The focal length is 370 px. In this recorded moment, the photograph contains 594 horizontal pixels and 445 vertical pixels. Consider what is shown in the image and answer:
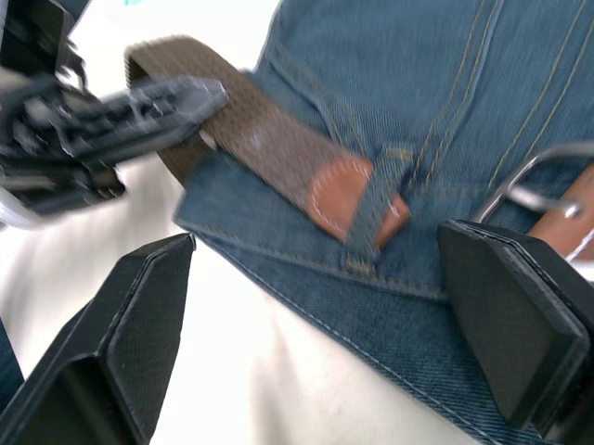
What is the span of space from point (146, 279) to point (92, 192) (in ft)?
0.412

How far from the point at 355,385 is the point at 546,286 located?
79 mm

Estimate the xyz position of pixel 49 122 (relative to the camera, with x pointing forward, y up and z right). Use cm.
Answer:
(15.2, 4.0, -10.4)

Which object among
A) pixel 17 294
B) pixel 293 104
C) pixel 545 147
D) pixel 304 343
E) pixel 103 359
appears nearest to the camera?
pixel 103 359

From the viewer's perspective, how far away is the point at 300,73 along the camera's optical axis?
0.201 metres

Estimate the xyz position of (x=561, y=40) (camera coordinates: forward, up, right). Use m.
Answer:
(0.123, 0.061, 0.093)

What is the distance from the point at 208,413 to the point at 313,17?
22.8 centimetres

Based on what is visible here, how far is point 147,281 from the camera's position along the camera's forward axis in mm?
70

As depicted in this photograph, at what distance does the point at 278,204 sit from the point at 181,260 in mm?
69

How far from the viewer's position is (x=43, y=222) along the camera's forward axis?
18.2 cm

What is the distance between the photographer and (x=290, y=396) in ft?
0.449

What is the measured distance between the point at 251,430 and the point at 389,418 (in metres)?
0.059

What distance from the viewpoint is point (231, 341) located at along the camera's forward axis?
16.4 centimetres

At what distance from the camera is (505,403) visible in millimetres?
69

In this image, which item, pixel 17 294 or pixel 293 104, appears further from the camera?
pixel 17 294

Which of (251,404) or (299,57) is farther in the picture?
(299,57)

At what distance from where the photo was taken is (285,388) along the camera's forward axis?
140mm

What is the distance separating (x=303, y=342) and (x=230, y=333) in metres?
0.041

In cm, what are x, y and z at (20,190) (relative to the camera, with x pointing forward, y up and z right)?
(16.4, 1.2, -12.5)

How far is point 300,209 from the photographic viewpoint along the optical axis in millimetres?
147

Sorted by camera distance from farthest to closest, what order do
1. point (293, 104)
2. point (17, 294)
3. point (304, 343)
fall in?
point (17, 294) > point (293, 104) > point (304, 343)

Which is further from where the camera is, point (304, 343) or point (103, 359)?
point (304, 343)

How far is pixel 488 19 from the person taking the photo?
147 mm
